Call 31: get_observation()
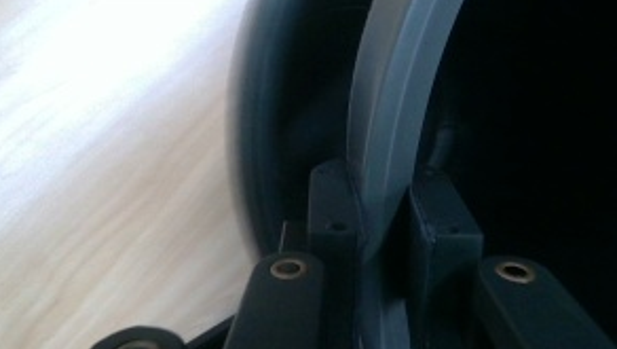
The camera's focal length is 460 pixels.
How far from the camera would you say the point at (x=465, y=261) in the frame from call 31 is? 7.6 cm.
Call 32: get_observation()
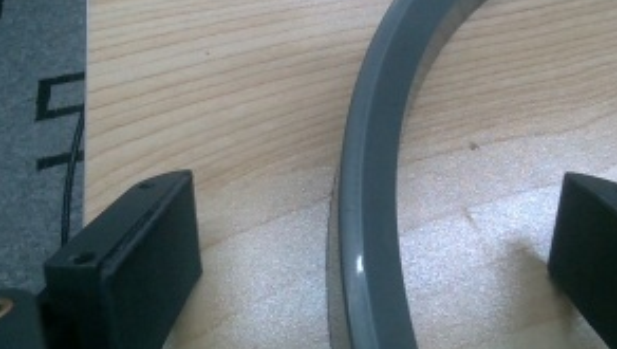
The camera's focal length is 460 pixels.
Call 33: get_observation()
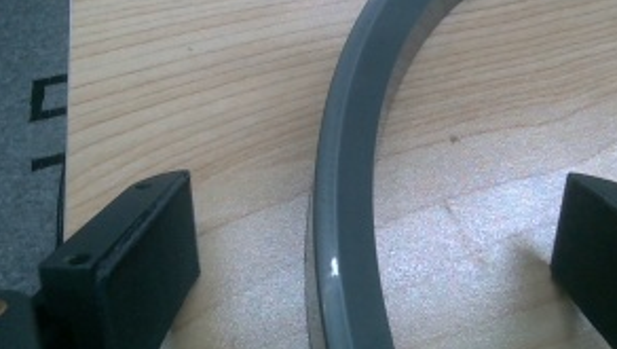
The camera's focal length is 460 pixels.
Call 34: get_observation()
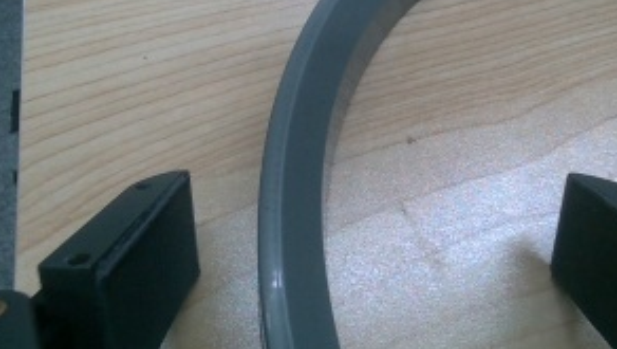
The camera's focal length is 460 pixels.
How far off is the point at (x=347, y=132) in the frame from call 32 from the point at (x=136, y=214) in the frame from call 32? 4.3 cm.
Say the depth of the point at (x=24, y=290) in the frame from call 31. 39.9 cm.
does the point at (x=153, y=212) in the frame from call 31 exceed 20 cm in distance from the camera Yes.
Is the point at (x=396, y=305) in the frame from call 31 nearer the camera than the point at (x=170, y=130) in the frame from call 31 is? Yes.
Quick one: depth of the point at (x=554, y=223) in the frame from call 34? 10.6 cm.
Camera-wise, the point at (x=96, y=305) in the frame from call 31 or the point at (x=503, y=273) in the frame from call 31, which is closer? The point at (x=503, y=273) in the frame from call 31.
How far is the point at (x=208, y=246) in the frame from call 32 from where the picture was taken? 10.8 cm.
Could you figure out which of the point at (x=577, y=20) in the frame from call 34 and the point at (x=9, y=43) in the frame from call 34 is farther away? The point at (x=9, y=43) in the frame from call 34.
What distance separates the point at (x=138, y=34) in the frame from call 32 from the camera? 14.1 cm.
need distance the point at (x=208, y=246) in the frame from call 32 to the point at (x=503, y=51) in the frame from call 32 9.9 cm.
